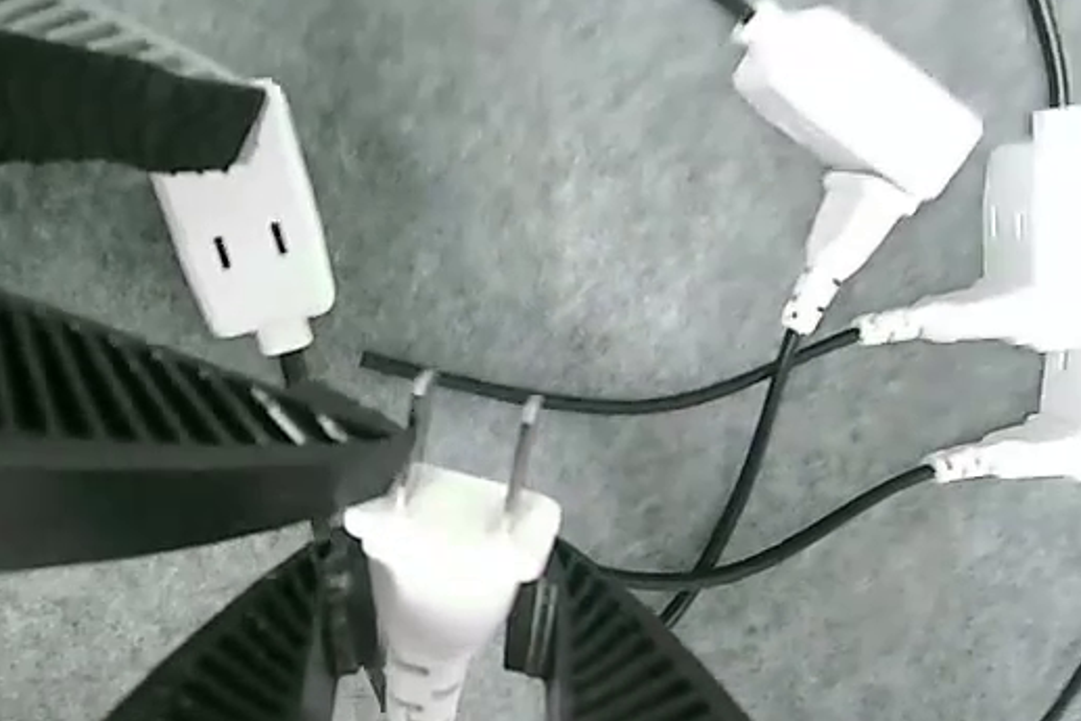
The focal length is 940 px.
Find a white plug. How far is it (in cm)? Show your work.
Location: (1059, 287)
Edge pixels: (1003, 145), (1003, 339)
Apparent size = 339 - 145 = 194 px
Physical size ≈ 4.8 cm
Depth = focal length × physical size / apparent size = 940 × 4.8 / 194 = 23.3 cm
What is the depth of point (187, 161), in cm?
13.2
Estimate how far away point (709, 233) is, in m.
0.233
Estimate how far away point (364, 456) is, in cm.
10.1
